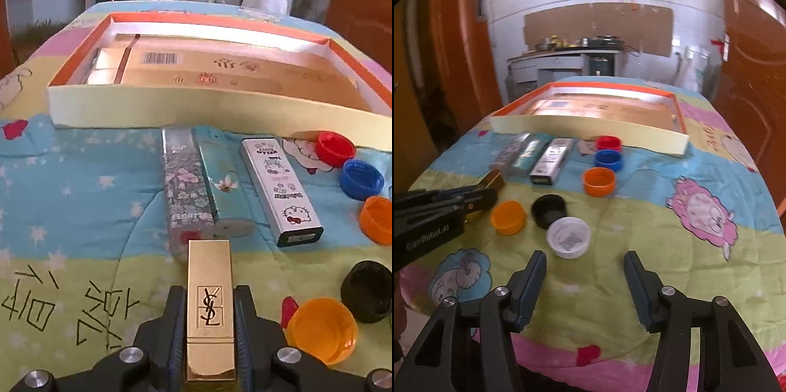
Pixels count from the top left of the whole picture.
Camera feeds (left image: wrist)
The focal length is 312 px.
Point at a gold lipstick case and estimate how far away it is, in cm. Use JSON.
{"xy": [209, 307], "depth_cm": 11.0}
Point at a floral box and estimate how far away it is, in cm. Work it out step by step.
Pixel: (184, 185)
Opposite edges: (164, 191), (207, 188)
Size in pixels = √((207 − 164)² + (191 − 188)²) = 43 px
True size ≈ 2.1 cm
Distance = focal length × true size / size in pixels = 312 × 2.1 / 43 = 15.2 cm
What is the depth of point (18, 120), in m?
0.197
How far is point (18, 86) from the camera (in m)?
0.229
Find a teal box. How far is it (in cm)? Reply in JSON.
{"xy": [222, 179], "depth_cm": 16.8}
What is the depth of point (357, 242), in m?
0.163
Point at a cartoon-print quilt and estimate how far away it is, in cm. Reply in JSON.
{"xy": [22, 185], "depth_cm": 15.5}
